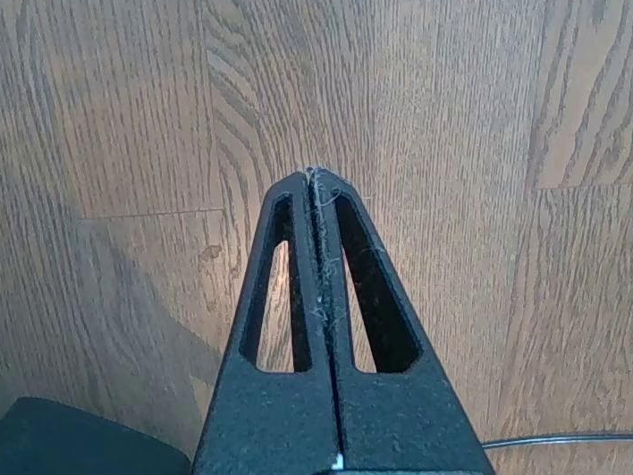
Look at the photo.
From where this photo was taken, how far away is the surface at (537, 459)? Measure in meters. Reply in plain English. From where the picture was taken, the surface at (537, 459) is about 0.606 m away.
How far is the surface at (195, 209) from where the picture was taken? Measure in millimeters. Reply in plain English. Looking through the camera, the surface at (195, 209) is about 473 mm away.
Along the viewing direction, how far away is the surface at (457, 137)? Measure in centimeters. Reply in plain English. Along the camera's viewing axis, the surface at (457, 137) is 45.8 cm out.
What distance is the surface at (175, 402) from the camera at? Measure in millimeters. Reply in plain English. Looking through the camera, the surface at (175, 402) is about 558 mm away.
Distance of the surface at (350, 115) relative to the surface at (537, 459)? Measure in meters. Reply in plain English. The actual distance between the surface at (537, 459) and the surface at (350, 115) is close to 0.404 m.
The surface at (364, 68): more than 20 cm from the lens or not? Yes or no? yes
